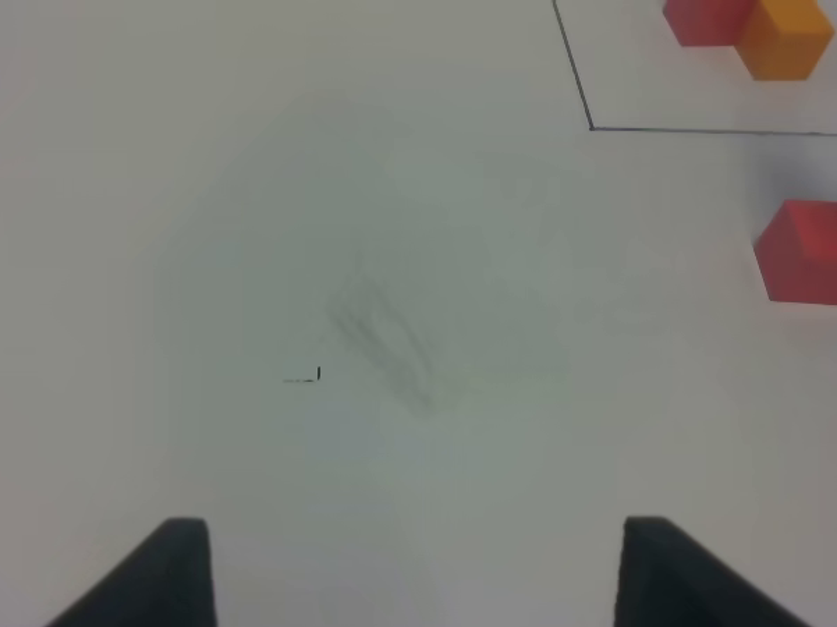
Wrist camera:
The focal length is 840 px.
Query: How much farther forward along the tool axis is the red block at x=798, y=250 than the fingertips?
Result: 0.343 metres
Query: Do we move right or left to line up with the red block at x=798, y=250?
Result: Right
